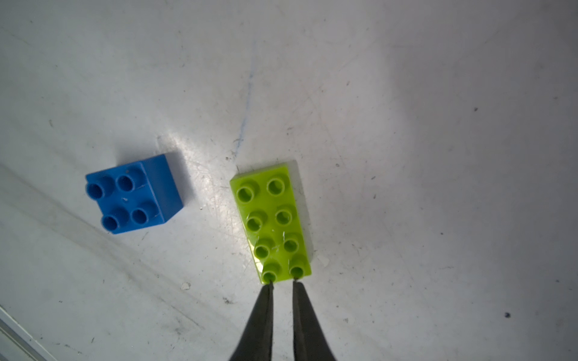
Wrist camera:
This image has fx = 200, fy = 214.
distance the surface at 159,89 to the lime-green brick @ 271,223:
8.6 cm
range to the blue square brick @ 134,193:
9.9 cm
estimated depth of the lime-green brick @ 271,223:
11.0 cm
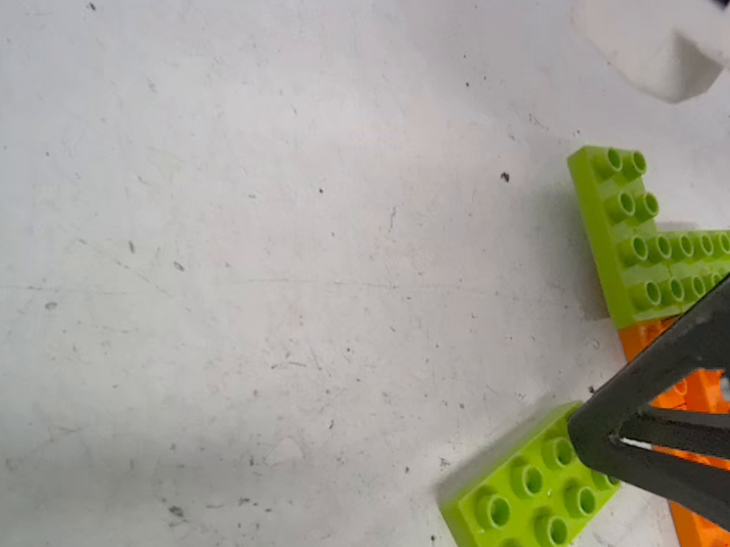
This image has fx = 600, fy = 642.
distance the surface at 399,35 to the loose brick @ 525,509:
14.9 cm
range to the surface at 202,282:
15.0 cm
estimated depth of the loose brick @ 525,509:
16.2 cm
